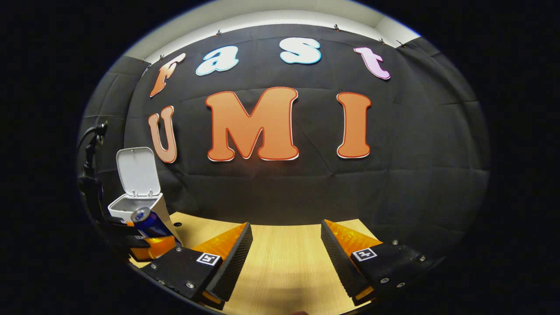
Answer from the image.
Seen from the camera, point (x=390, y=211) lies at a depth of fifty-six centimetres.
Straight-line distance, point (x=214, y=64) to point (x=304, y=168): seventy centimetres.
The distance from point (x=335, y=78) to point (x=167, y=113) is seventy-six centimetres.
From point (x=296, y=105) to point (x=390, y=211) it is eighty centimetres.
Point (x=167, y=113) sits forty-five centimetres from the camera.
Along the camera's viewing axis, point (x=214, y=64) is forty-six centimetres out.
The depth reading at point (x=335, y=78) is forty-four centimetres.
